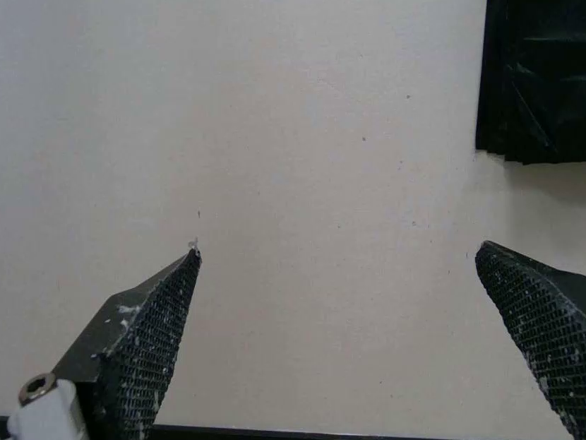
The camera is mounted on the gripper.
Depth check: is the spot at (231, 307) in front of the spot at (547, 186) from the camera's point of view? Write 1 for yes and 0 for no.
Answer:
0
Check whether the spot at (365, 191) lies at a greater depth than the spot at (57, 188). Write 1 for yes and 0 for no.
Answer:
0
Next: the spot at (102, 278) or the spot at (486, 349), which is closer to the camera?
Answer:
spot at (486, 349)
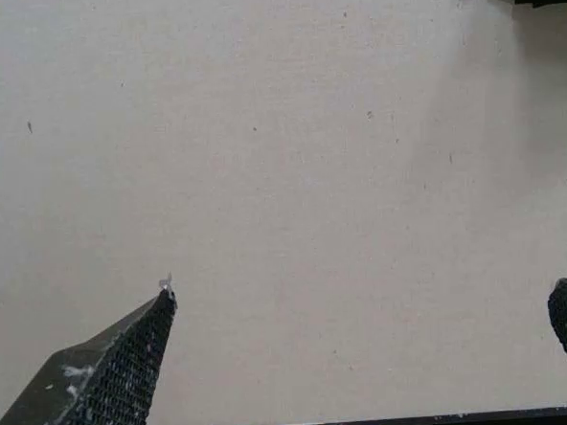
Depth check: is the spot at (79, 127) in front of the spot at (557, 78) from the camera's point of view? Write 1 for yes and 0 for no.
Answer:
0
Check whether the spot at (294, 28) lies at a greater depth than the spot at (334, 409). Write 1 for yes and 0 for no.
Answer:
0
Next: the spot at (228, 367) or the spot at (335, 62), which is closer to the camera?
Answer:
spot at (335, 62)
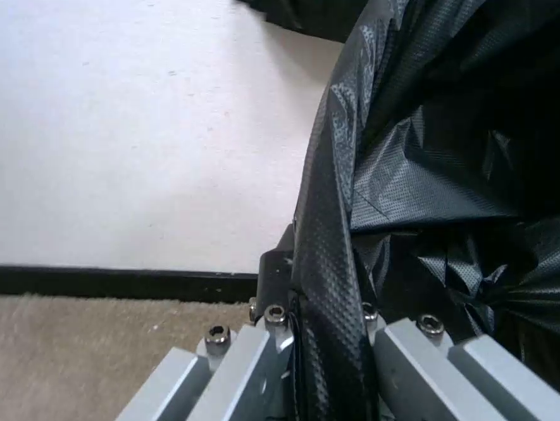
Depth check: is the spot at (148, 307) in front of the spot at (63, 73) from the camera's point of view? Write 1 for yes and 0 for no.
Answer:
0
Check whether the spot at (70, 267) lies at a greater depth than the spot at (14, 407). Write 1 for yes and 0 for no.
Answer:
1
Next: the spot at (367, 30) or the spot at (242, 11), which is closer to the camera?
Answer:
spot at (367, 30)
